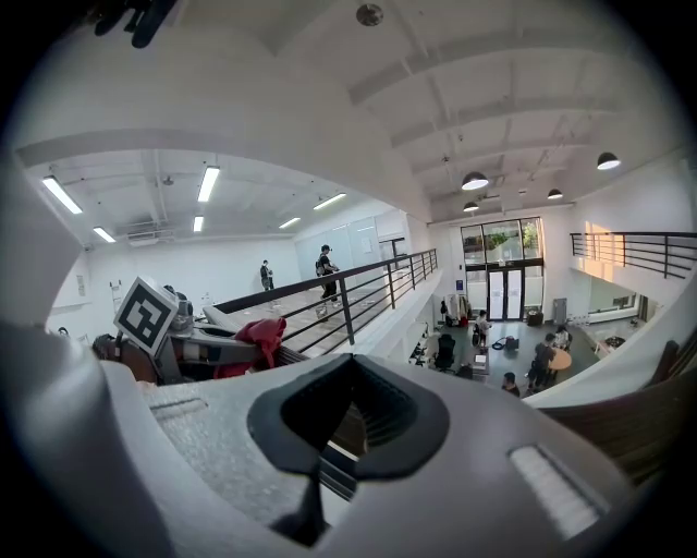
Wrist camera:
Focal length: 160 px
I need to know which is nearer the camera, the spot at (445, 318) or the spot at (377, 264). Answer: The spot at (377, 264)
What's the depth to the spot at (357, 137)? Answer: 2.14 m
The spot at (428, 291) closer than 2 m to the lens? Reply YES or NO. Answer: NO
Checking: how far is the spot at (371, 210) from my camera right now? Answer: 4.94 m
